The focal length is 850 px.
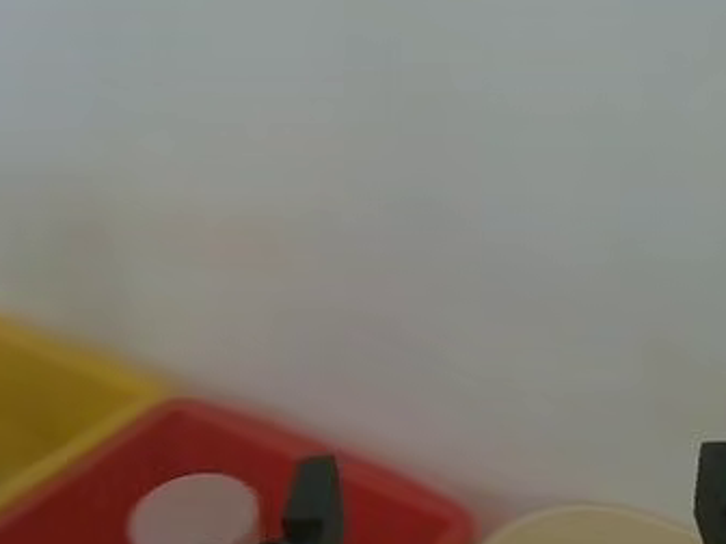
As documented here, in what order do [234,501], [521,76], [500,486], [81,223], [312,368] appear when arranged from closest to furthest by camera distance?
[521,76] → [234,501] → [500,486] → [312,368] → [81,223]

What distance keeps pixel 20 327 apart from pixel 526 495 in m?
0.307

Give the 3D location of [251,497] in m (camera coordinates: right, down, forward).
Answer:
(-0.045, 0.095, 0.363)

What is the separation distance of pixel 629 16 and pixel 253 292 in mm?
234

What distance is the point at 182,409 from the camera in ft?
1.458

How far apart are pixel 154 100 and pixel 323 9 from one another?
11.1 cm

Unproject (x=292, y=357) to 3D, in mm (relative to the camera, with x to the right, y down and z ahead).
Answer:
(-35, 44, 443)

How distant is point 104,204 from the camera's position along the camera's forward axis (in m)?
0.472

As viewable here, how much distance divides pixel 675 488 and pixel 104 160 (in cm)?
32.3

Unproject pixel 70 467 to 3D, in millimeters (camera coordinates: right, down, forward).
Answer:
(-132, 90, 406)

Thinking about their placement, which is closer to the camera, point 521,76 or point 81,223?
point 521,76

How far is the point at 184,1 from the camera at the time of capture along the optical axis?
38.8cm

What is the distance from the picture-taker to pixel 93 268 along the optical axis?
0.499m

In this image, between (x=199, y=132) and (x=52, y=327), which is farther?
(x=52, y=327)

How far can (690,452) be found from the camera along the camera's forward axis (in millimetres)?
341

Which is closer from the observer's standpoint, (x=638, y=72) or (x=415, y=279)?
(x=638, y=72)

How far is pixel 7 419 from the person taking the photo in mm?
537

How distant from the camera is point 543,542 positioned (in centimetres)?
36.2

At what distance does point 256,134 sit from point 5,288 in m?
0.239

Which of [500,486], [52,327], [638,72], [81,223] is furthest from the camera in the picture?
[52,327]

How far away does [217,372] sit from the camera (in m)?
0.478

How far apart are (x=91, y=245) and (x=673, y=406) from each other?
1.060ft

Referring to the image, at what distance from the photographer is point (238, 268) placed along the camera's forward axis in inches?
17.27
